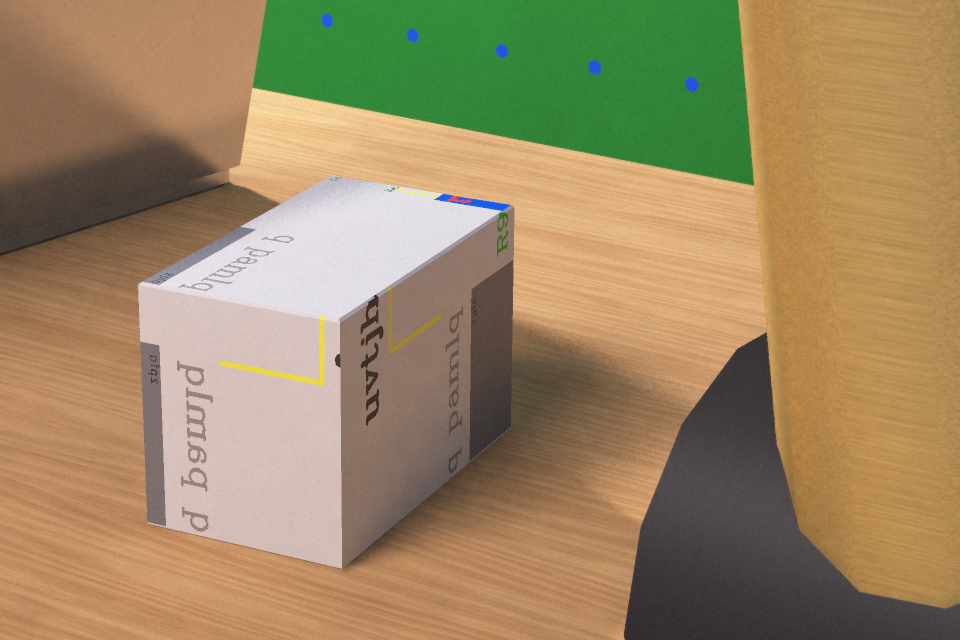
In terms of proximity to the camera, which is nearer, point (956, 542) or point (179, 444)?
point (956, 542)

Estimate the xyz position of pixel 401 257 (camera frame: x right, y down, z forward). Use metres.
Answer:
(-0.023, -0.018, 0.737)

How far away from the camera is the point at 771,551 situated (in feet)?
1.389

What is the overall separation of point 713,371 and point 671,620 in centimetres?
42.8

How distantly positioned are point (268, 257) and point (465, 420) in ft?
0.279

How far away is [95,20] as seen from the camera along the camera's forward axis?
93.5 cm

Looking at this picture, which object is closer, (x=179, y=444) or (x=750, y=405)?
(x=750, y=405)

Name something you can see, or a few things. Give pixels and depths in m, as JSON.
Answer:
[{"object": "box", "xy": [326, 367], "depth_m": 0.697}]

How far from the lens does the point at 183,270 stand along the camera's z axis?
2.379ft

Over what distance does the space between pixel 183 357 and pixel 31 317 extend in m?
0.196

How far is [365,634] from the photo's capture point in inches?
26.86

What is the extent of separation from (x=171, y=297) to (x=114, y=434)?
105 millimetres

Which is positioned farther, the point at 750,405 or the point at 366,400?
the point at 366,400

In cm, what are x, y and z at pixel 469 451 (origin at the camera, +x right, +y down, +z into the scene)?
(-0.3, 4.0, 78.4)

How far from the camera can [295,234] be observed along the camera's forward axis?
2.478ft

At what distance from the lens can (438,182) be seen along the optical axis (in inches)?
41.22

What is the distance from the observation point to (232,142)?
40.50 inches

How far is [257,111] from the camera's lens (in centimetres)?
114.0
